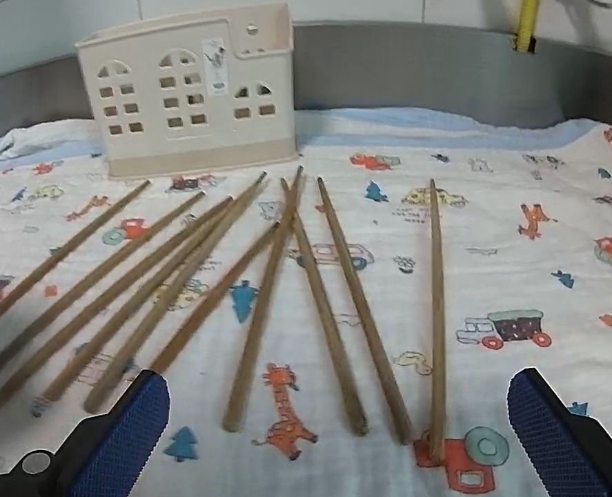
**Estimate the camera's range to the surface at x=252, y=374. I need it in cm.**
21.4 cm

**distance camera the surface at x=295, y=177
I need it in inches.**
14.0 in

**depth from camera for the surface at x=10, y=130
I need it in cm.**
49.0 cm

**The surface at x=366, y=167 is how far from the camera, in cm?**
38.2 cm

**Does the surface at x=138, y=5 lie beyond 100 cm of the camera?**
no

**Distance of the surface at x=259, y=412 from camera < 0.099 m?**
no

